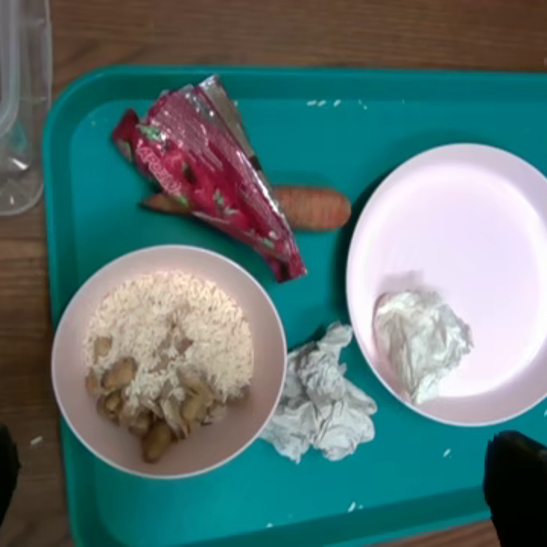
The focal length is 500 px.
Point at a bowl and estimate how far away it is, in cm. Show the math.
Position in the image: (218, 441)
Edge pixels: (52, 361), (284, 361)
Apparent size = 284 - 52 = 232 px
Real size ≈ 12.0 cm
Depth = focal length * real size / apparent size = 500 * 12.0 / 232 = 25.9 cm
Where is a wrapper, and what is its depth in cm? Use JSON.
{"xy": [187, 149], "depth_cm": 27.7}
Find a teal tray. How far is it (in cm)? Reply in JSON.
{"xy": [400, 491], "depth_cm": 32.9}
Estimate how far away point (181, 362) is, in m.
0.27
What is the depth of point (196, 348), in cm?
27.9
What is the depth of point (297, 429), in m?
0.29
